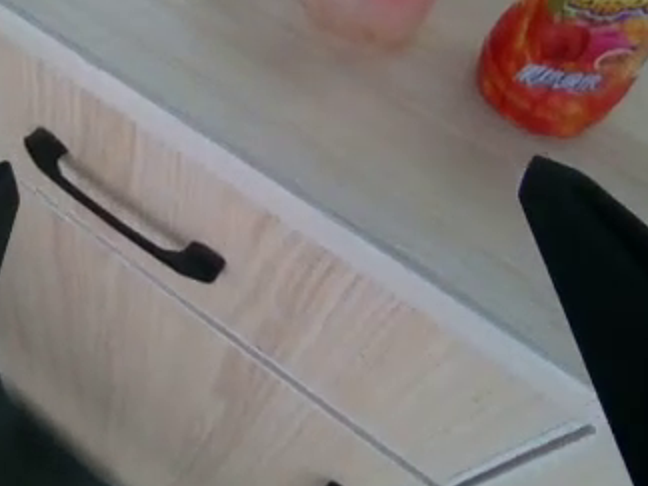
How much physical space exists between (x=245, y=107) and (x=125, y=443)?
614 millimetres

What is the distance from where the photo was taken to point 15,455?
102.4cm

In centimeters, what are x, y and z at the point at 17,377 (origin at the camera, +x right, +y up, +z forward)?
(-43.6, -19.2, 88.9)

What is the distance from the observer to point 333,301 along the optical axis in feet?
0.992

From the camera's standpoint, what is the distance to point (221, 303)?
365 mm

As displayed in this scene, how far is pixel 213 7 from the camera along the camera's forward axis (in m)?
0.308

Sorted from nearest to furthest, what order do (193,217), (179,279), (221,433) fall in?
1. (193,217)
2. (179,279)
3. (221,433)

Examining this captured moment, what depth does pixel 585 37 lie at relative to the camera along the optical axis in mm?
269

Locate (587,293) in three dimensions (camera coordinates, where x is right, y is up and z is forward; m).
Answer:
(0.039, -0.007, 0.107)

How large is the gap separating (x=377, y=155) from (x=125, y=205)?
144 millimetres

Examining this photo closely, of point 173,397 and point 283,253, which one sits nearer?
point 283,253

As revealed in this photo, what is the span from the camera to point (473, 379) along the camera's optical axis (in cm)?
29.2

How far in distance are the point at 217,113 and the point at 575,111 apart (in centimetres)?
15.4

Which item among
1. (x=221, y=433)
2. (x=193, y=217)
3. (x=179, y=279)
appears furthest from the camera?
(x=221, y=433)

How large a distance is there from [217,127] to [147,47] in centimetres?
5.5

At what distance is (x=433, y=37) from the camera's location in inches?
13.23

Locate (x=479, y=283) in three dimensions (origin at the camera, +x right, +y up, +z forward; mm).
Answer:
(58, -15, 266)

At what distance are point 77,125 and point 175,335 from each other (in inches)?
6.93

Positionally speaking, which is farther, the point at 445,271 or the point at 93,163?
the point at 93,163

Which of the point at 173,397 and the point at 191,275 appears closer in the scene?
the point at 191,275

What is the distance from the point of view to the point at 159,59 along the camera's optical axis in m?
0.284

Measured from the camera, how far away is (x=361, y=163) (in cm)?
28.3
